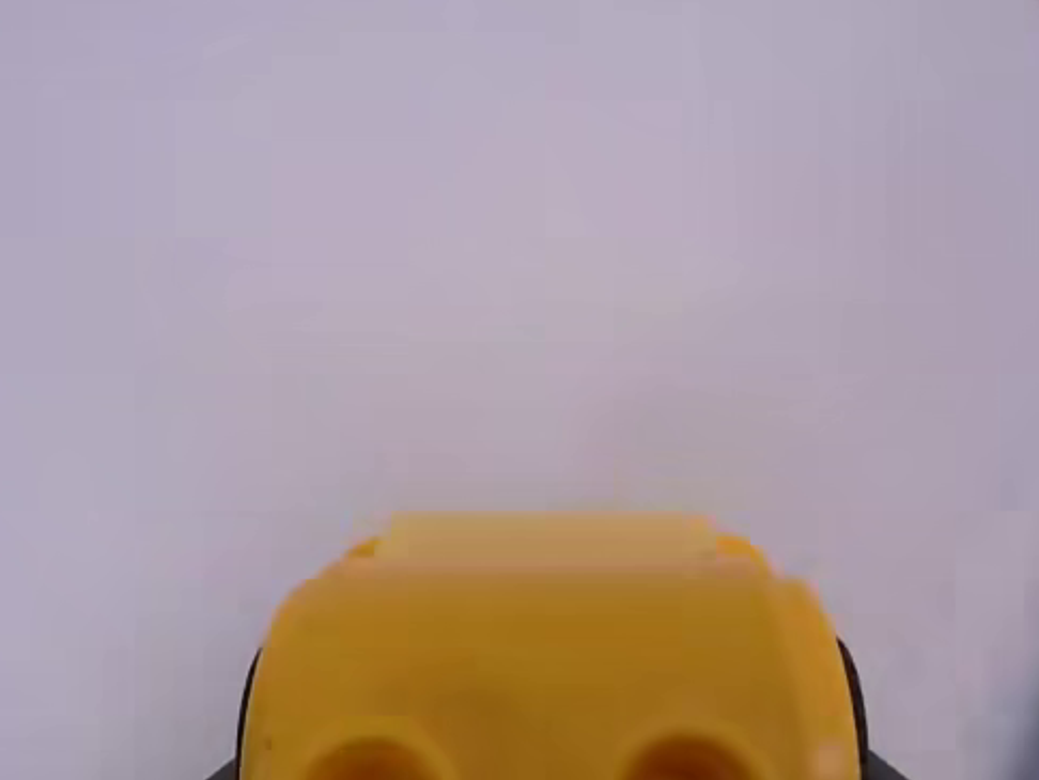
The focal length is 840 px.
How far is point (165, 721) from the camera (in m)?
0.160
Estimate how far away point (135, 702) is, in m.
0.159
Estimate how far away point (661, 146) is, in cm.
22.2
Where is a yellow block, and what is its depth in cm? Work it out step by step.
Pixel: (548, 755)
Edge pixels: (244, 752), (854, 752)
Size in pixels = 854 − 244 = 610 px
Real size ≈ 5.1 cm
Depth = focal length × real size / size in pixels = 840 × 5.1 / 610 = 7.0 cm
